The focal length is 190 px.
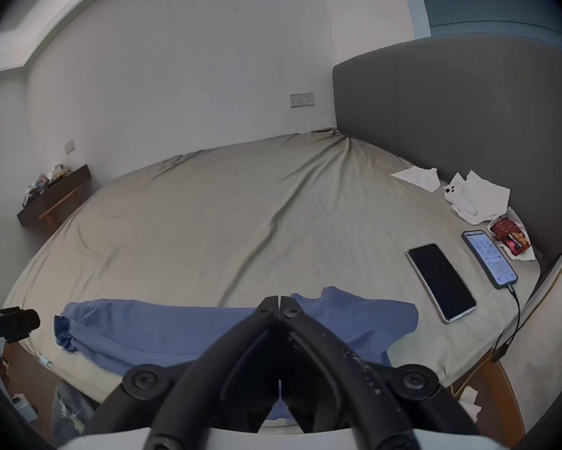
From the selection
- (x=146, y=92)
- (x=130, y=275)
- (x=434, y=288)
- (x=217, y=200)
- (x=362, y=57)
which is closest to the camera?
(x=434, y=288)

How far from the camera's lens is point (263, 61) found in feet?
3.37

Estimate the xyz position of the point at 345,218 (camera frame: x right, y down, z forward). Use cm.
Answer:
(14.7, -1.4, 42.9)

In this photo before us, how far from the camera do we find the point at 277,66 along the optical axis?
1058mm

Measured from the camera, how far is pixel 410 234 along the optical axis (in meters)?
0.35

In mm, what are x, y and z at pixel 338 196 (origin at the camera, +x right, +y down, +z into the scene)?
(156, -77, 511)

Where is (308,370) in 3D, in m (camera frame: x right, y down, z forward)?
(0.011, 0.058, 0.063)

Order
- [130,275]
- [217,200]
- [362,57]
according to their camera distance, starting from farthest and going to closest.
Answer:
[362,57] → [217,200] → [130,275]

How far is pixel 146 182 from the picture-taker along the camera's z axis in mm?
924

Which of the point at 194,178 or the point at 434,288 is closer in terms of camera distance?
the point at 434,288

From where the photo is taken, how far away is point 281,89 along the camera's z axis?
115.8cm

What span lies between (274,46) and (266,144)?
0.75 m

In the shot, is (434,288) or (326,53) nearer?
(434,288)

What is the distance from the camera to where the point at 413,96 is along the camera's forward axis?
0.49m

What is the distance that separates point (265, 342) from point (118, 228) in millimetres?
729

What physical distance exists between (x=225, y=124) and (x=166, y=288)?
1.27 m

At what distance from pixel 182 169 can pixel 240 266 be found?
886mm

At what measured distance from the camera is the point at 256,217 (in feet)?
1.58

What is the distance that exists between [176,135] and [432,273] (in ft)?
5.30

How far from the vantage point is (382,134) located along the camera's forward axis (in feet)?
2.57

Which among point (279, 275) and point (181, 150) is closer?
point (279, 275)

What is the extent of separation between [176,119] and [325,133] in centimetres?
110.9

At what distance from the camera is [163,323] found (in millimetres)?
241
